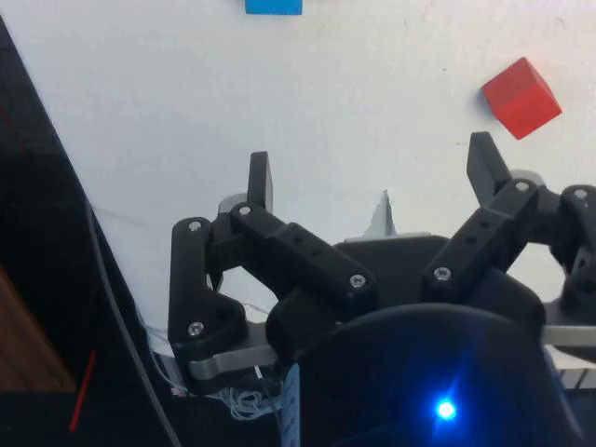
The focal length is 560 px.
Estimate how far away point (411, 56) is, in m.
0.569
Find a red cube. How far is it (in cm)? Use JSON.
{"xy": [520, 98], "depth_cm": 54.4}
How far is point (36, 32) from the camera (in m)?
0.557
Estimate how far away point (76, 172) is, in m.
0.685
